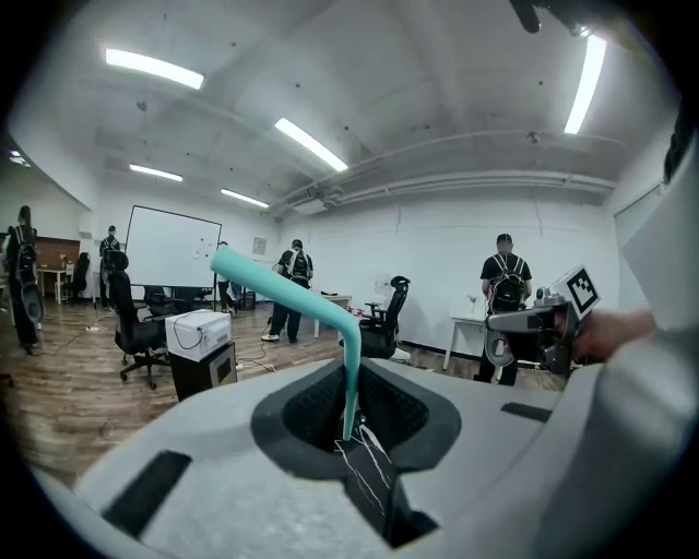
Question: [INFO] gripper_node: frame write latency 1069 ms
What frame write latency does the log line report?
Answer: The log line reports a frame write latency of 1069 ms.

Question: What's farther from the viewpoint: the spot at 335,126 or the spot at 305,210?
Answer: The spot at 305,210 is farther.

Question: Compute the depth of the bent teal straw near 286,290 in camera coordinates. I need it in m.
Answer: That's 0.07 meters.

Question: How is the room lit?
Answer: By bright ceiling strip lights

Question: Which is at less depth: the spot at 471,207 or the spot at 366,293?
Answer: Closer: the spot at 471,207

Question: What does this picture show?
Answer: A wide-angle view from a gripper shows a bent tube-like object in front of a room with people wearing backpacks, office chairs, tables and a whiteboard.

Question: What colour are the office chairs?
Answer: Black

